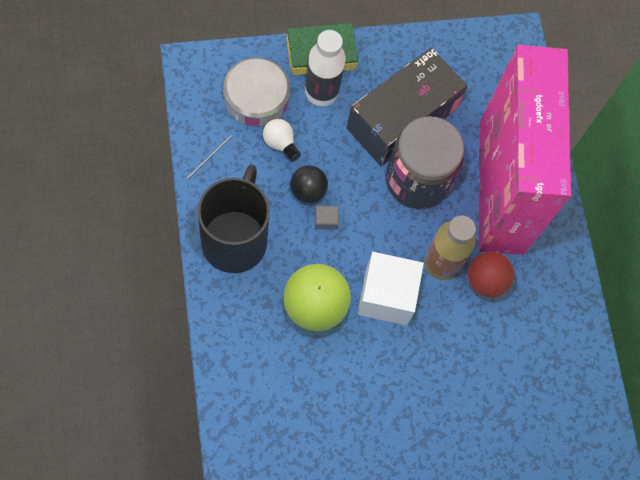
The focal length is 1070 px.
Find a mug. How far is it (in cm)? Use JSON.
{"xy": [234, 222], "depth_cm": 133.8}
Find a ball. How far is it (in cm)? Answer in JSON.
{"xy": [490, 274], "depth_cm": 128.6}
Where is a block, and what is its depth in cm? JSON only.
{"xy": [390, 288], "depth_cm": 126.3}
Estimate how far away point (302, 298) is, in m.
1.245
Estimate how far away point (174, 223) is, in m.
2.100
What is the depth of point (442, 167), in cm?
126.9
